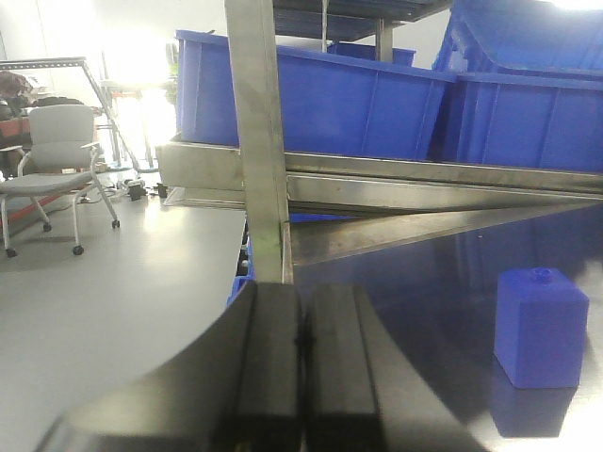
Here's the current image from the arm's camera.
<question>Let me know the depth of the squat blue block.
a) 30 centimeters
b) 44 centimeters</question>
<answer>a</answer>
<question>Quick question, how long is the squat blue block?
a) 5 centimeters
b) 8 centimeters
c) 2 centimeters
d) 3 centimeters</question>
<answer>b</answer>
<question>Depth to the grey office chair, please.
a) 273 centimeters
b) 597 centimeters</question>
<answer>a</answer>
